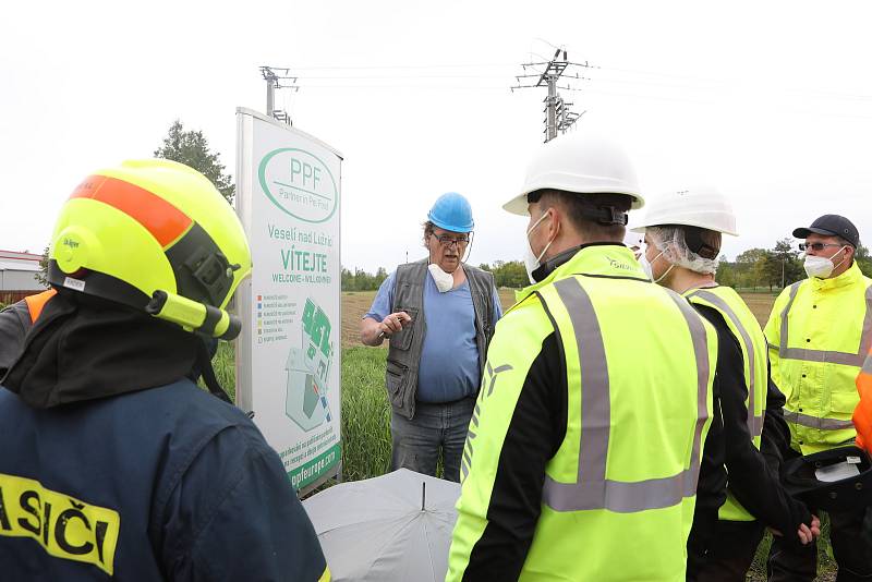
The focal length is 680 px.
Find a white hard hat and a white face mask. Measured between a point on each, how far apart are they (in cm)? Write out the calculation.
White hard hat: at (579, 170), depth ≈ 131.9 cm
White face mask: at (531, 255), depth ≈ 144.3 cm
Gap across the image ≈ 17.4 cm
Depth gap = 144.3 − 131.9 = 12.4 cm
Distance = √(gap across the image² + depth gap²) = √(17.4² + 12.4²) = 21.4 cm
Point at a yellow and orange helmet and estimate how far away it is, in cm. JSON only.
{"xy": [153, 244], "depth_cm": 100.8}
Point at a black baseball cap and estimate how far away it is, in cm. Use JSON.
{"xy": [831, 229], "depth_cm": 277.7}
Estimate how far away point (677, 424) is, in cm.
120.5
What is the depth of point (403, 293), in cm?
257.2
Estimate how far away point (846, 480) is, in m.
2.20
